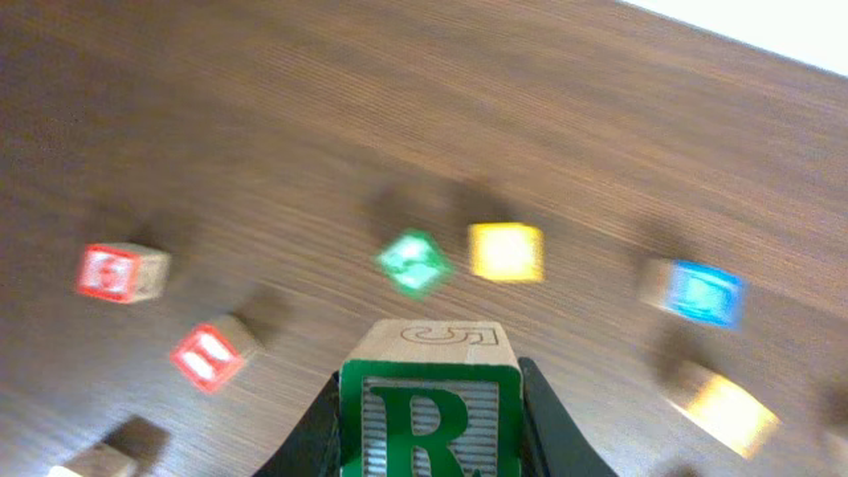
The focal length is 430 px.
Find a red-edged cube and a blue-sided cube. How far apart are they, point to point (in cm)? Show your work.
Red-edged cube: at (219, 346), depth ≈ 25.3 cm
Blue-sided cube: at (705, 298), depth ≈ 25.0 cm
Offset across the image ≈ 28.7 cm
Depth offset = 25.3 - 25.0 = 0.3 cm
Straight-line distance = sqrt(offset across the image^2 + depth offset^2) = sqrt(28.7^2 + 0.3^2) = 28.7 cm
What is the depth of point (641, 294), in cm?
28.3
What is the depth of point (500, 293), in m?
0.283
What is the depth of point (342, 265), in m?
0.284
